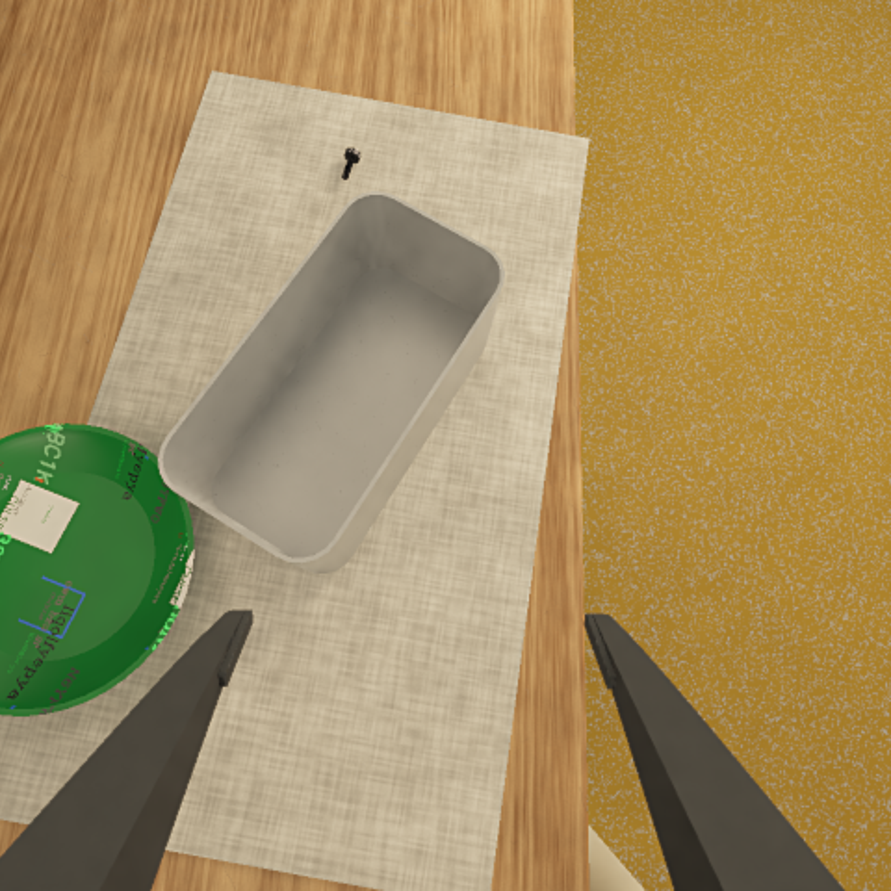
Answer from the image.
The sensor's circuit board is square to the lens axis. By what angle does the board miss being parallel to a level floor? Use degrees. About 16°
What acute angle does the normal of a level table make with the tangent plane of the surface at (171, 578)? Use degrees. About 62°
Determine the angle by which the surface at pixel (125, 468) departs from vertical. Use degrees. About 66°
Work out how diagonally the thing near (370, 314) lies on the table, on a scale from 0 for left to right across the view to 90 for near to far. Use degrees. About 59°
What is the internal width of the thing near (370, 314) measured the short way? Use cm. About 11.8 cm
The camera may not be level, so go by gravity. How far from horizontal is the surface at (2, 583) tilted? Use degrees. About 0°
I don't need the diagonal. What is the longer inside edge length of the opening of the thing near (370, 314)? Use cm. About 24.1 cm
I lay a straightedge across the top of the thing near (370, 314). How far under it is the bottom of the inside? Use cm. About 9.3 cm
